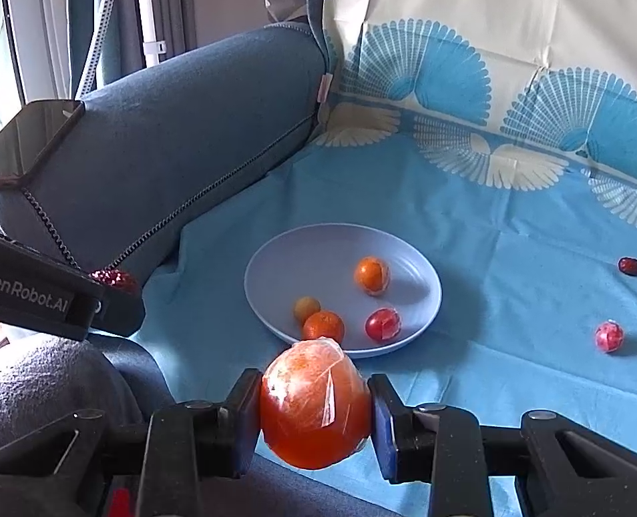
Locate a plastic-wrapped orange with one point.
(x=312, y=404)
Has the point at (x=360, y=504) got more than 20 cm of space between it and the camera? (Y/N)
Y.
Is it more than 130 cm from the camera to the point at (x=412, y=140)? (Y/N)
N.
